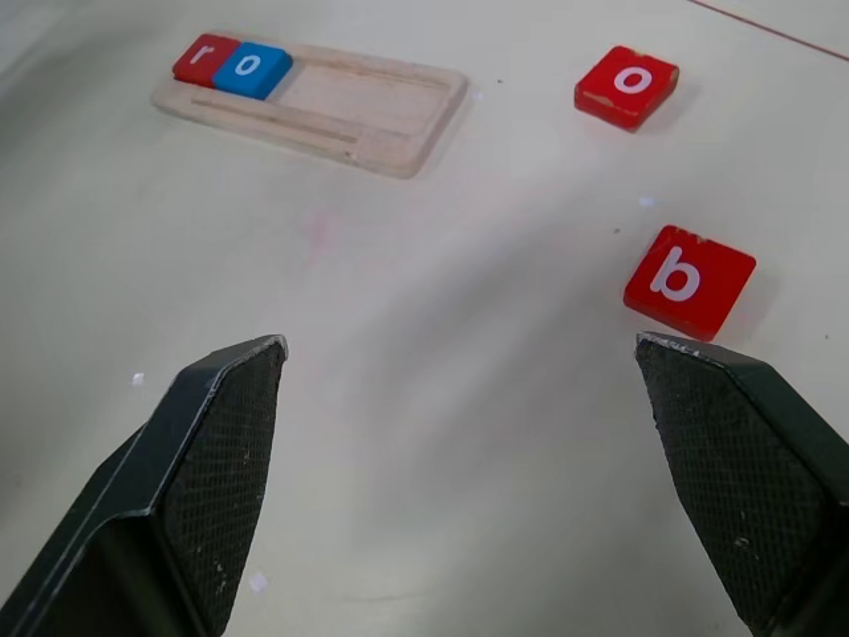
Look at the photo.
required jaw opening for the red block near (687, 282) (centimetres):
2.9
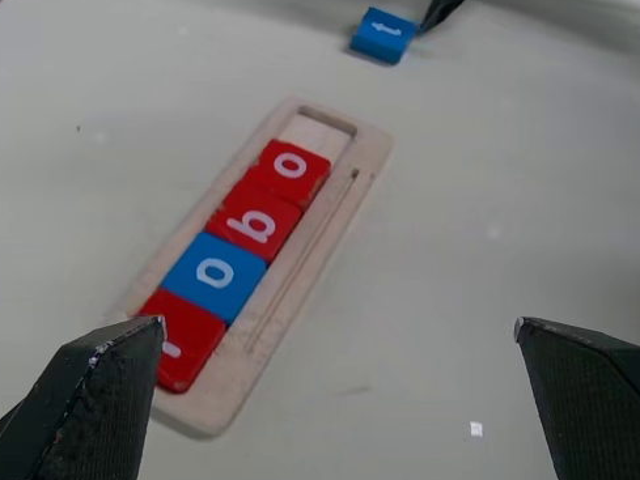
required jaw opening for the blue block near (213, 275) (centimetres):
3.0
